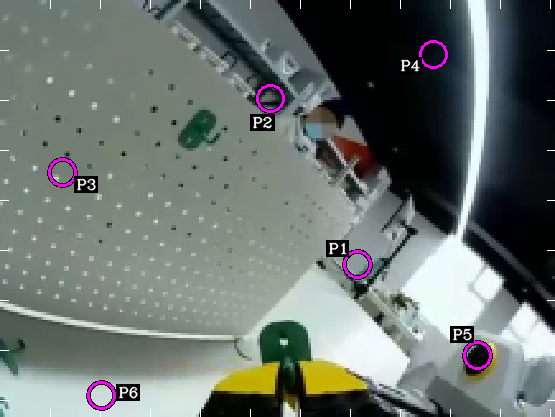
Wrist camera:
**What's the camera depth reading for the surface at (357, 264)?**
The camera is 4.85 metres from the surface at (357, 264).

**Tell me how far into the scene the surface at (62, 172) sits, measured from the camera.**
It's 0.20 metres away.

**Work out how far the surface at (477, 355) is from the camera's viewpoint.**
Depth: 0.13 metres.

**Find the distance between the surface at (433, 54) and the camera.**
I'd say 1.99 metres.

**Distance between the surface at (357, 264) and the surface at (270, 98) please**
My estimate is 3.27 metres.

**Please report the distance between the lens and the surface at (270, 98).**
The surface at (270, 98) sits about 3.24 metres away.

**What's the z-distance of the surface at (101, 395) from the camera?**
Estimated at 0.23 metres.

